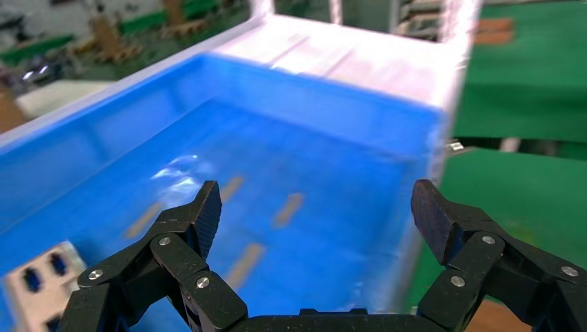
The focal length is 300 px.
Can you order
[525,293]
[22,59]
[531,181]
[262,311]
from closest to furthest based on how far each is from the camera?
[525,293], [262,311], [531,181], [22,59]

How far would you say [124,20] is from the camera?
341.2 cm

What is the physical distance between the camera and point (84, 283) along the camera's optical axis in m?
0.089

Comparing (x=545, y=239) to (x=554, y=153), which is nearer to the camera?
(x=545, y=239)

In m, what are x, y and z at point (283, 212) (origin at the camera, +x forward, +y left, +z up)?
(0.299, 0.011, -0.043)

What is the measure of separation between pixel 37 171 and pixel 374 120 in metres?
0.368

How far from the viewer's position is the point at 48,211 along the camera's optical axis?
309mm

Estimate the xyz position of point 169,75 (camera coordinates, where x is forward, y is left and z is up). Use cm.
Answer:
(40.6, 16.9, 12.9)

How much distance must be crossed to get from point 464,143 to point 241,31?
1.083 m

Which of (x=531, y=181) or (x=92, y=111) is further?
(x=531, y=181)

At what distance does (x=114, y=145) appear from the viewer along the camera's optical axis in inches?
14.31

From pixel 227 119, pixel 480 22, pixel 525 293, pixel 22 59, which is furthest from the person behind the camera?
pixel 22 59

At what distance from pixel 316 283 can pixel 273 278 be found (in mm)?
35

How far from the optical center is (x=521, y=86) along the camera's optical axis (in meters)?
1.087

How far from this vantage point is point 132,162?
362 mm

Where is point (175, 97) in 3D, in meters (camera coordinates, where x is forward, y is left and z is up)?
(0.421, 0.167, 0.102)

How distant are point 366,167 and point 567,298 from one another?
267 mm

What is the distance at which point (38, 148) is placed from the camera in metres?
0.302

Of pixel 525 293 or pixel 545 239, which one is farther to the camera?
pixel 545 239

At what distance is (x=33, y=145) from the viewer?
0.977 ft

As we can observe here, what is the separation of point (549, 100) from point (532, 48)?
41.2 centimetres

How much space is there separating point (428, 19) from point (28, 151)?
7.981 feet

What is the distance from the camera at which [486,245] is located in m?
0.101
